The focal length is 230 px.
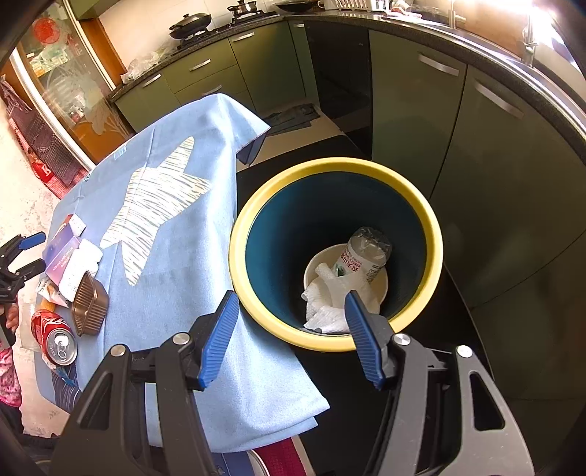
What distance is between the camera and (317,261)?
36.6cm

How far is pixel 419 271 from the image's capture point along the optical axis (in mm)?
209

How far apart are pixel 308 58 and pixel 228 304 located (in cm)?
144.9

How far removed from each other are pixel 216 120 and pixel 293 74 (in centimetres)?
137.4

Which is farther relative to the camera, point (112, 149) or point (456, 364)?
point (112, 149)

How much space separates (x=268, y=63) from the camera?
114.6 centimetres

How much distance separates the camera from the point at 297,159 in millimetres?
1234

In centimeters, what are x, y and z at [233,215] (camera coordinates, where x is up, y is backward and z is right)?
(3.0, -26.5, -7.0)

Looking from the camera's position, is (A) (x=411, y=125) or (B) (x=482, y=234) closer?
(B) (x=482, y=234)

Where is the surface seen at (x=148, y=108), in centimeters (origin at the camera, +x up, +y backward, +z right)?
(89.5, -110.3, -96.4)

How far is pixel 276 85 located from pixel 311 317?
1566mm

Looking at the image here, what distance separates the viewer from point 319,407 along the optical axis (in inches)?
5.96

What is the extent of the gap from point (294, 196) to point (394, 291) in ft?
0.644

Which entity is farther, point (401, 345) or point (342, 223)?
point (342, 223)

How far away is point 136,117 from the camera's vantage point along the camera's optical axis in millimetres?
1113

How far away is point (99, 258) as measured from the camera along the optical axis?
0.229m

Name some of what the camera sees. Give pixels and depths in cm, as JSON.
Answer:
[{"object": "plastic bottle", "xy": [363, 258], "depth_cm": 30.5}, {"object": "yellow-rimmed bin", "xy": [434, 234], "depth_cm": 19.9}]

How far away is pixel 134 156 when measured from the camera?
33.0 centimetres
